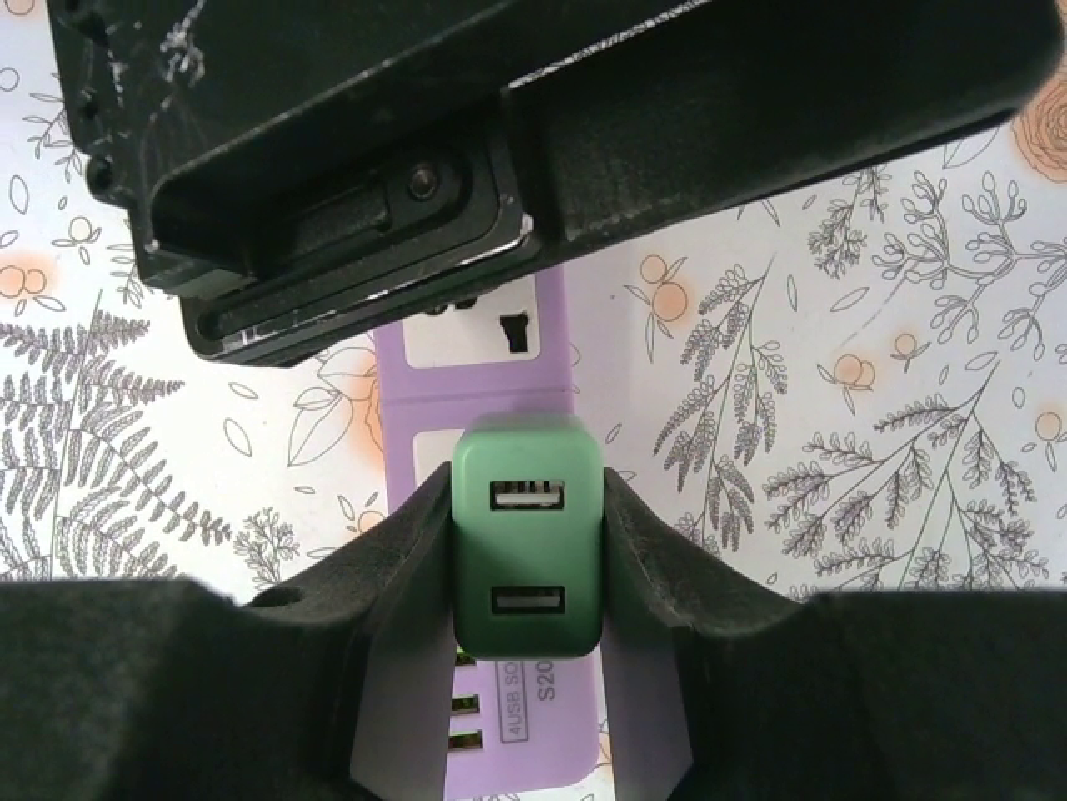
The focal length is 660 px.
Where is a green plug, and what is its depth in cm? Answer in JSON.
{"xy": [524, 534], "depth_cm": 11.5}
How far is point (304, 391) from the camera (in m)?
0.192
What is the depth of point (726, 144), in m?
0.067
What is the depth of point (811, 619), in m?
0.040
